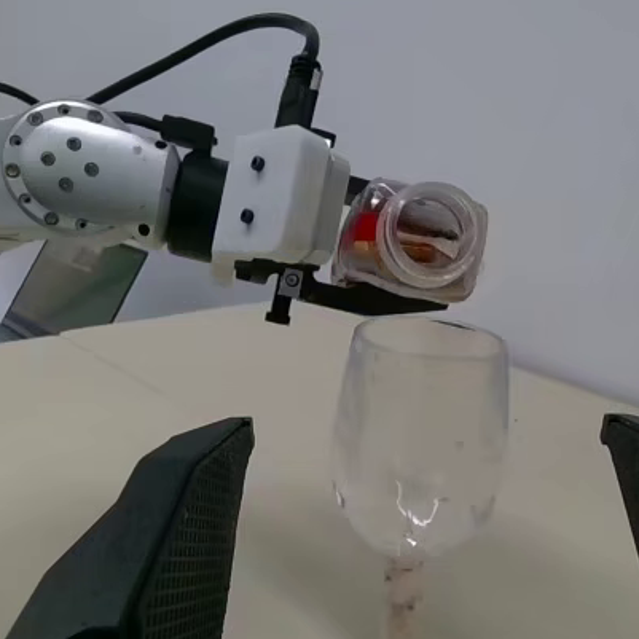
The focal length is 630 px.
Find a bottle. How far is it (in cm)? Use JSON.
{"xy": [411, 238], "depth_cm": 24.2}
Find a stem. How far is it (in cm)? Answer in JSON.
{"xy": [403, 576], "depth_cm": 24.7}
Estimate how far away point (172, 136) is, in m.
0.27
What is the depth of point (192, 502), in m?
0.07
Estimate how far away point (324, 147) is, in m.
0.22
